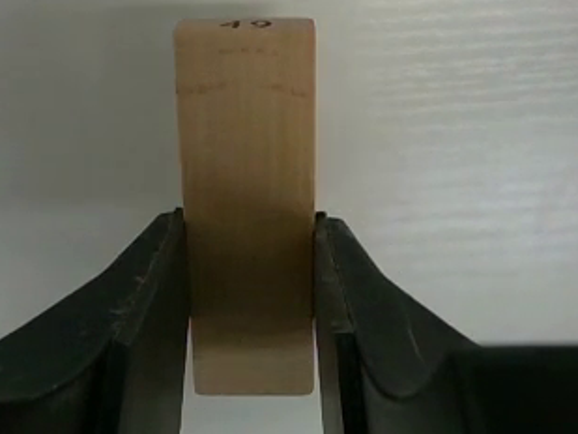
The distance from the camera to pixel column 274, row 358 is 6.0 in.
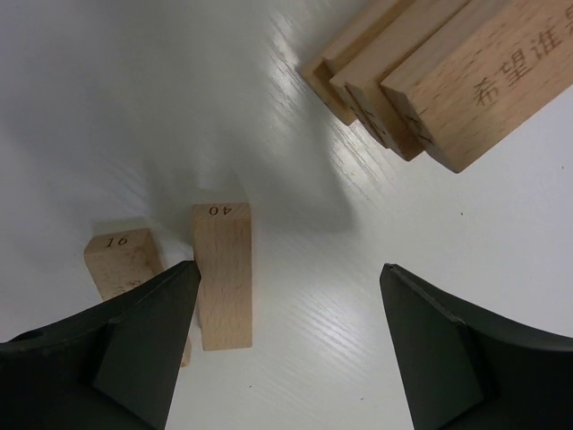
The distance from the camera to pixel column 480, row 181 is 6.6 in.
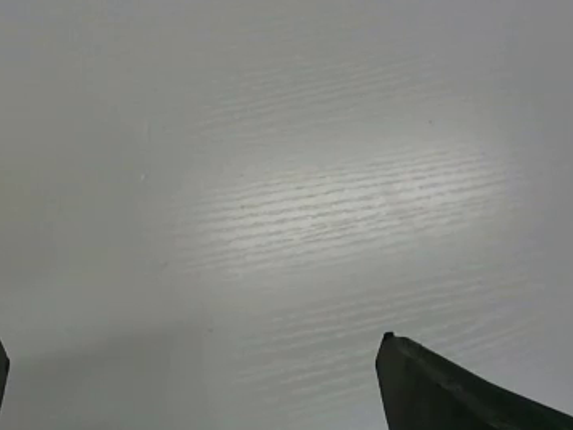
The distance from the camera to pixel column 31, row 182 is 10.1 in.
